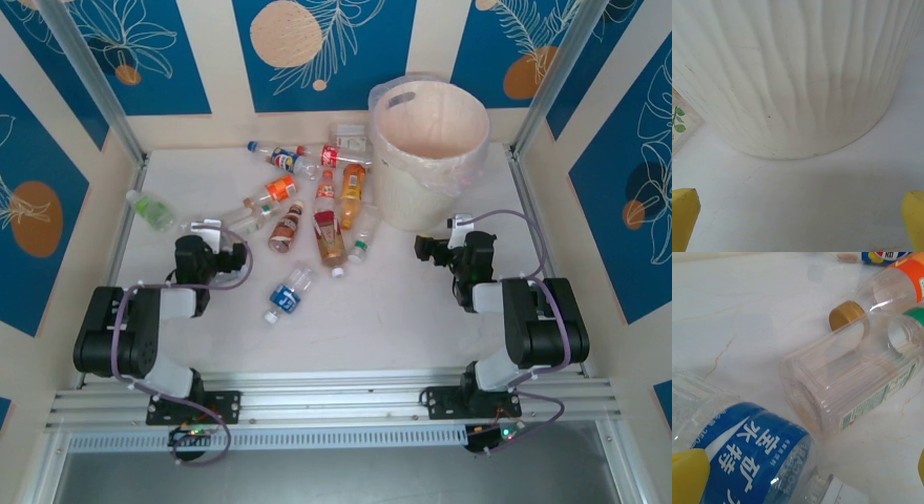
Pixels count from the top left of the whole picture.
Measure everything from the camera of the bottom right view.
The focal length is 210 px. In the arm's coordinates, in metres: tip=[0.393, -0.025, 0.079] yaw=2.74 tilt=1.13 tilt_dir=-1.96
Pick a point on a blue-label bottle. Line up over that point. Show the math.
Blue-label bottle: pixel (758, 453)
Where the gripper would land: (815, 474)
Error right in the picture ≈ -0.025 m
Error up in the picture ≈ 0.002 m
Picture right, in the arm's axes = (cos(yaw), sin(yaw)) = (cos(2.74), sin(2.74)) = (-0.920, 0.391)
Picture up, in the arm's axes = (-sin(yaw), cos(yaw)) = (-0.391, -0.920)
Move = error right * picture right + error up * picture up = -0.025 * (-0.920, 0.391) + 0.002 * (-0.391, -0.920) = (0.022, -0.012) m
Target = tip + move = (0.393, -0.025) + (0.022, -0.012) = (0.415, -0.037) m
Distance to move = sqrt(0.022^2 + (-0.012)^2) = 0.025 m
Lined up before the move (within 0.02 m)? 0.025 >= 0.02, so no
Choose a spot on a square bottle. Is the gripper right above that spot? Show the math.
Square bottle: pixel (852, 386)
Where the gripper would land: (815, 474)
Error right in the picture ≈ 0.026 m
Error up in the picture ≈ 0.050 m
Picture right, in the arm's axes = (cos(yaw), sin(yaw)) = (cos(2.74), sin(2.74)) = (-0.920, 0.391)
Picture up, in the arm's axes = (-sin(yaw), cos(yaw)) = (-0.391, -0.920)
Move = error right * picture right + error up * picture up = 0.026 * (-0.920, 0.391) + 0.050 * (-0.391, -0.920) = (-0.043, -0.036) m
Target = tip + move = (0.393, -0.025) + (-0.043, -0.036) = (0.350, -0.061) m
Distance to move = sqrt((-0.043)^2 + (-0.036)^2) = 0.056 m
Lined up (within 0.02 m)? 0.056 >= 0.02, so no
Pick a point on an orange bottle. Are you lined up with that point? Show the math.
Orange bottle: pixel (917, 279)
Where the gripper would land: (815, 474)
Error right in the picture ≈ 0.100 m
Error up in the picture ≈ 0.166 m
Picture right, in the arm's axes = (cos(yaw), sin(yaw)) = (cos(2.74), sin(2.74)) = (-0.920, 0.391)
Picture up, in the arm's axes = (-sin(yaw), cos(yaw)) = (-0.391, -0.920)
Move = error right * picture right + error up * picture up = 0.100 * (-0.920, 0.391) + 0.166 * (-0.391, -0.920) = (-0.157, -0.114) m
Target = tip + move = (0.393, -0.025) + (-0.157, -0.114) = (0.236, -0.139) m
Distance to move = sqrt((-0.157)^2 + (-0.114)^2) = 0.194 m
Lined up (within 0.02 m)? 0.194 >= 0.02, so no
